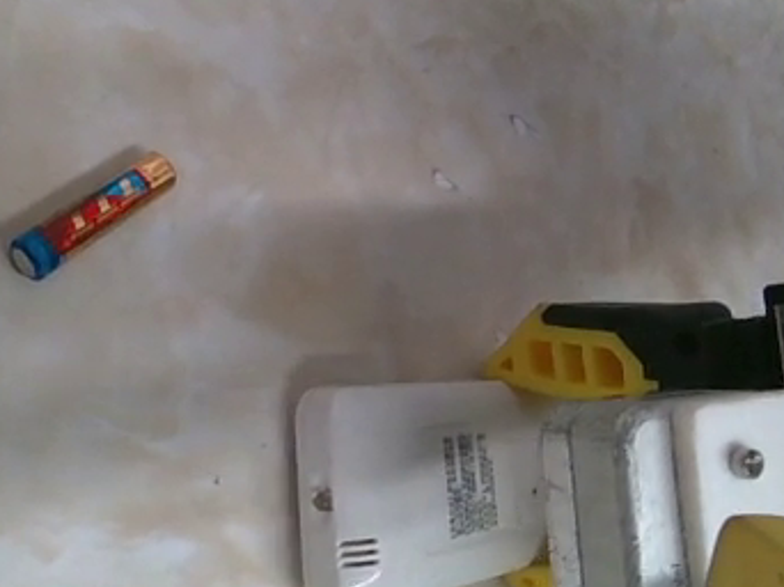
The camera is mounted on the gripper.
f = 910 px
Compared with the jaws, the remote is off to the right.
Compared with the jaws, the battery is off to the left.
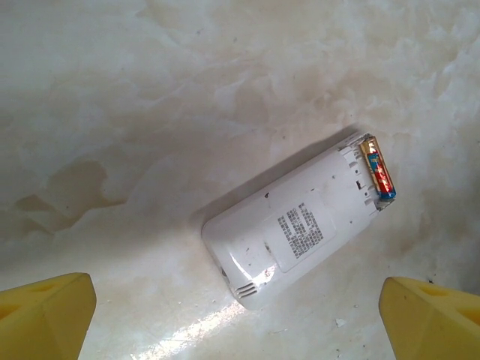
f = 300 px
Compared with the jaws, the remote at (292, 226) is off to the right.
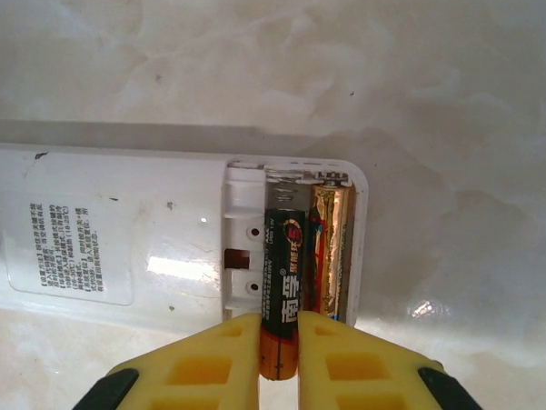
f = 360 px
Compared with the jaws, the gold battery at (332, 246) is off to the right.
